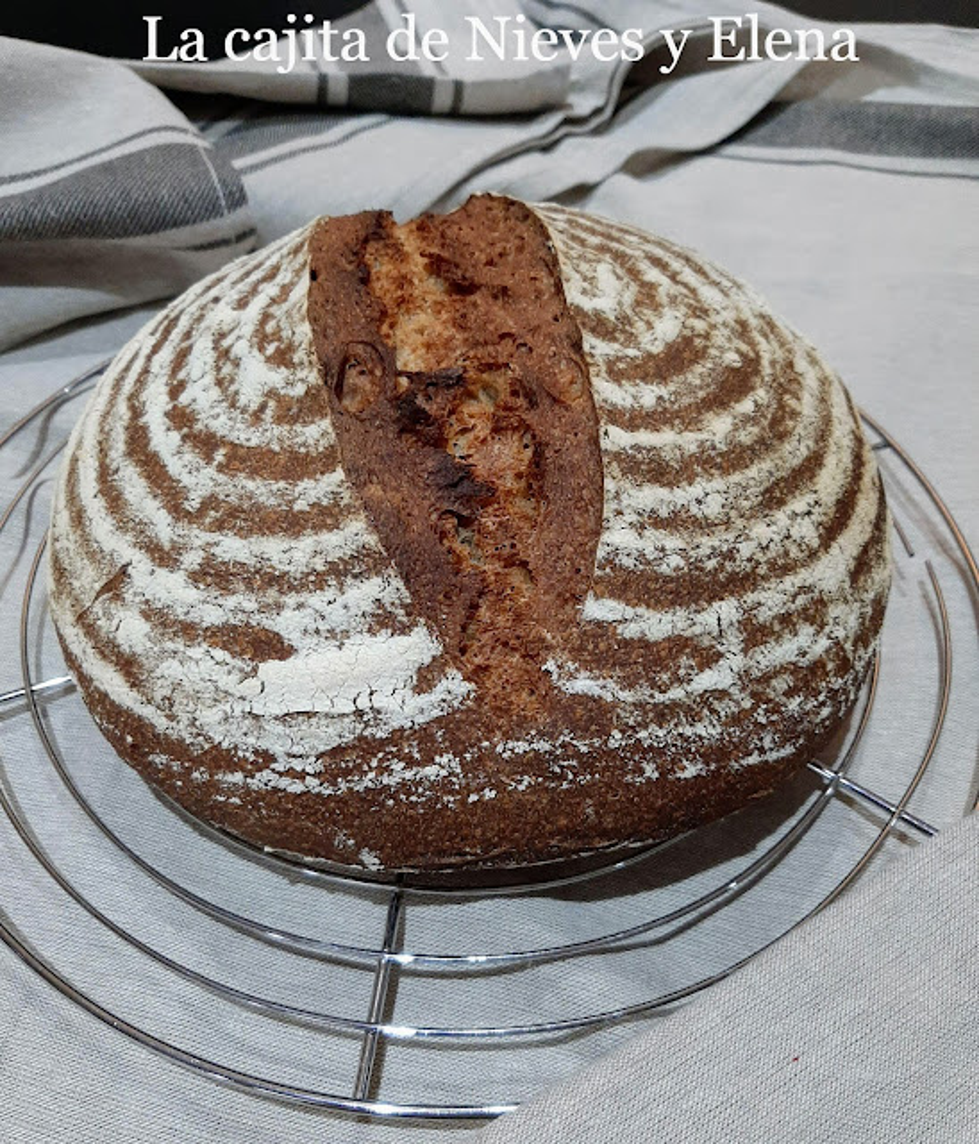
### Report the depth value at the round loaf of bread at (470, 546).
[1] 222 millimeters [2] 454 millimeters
2

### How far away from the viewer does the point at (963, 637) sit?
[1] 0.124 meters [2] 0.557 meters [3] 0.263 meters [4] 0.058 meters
2

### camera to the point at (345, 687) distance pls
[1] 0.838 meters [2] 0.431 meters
2

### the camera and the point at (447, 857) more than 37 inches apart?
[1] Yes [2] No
2

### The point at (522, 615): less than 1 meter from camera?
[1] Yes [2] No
1

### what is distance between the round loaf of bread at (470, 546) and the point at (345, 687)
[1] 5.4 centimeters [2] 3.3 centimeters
1

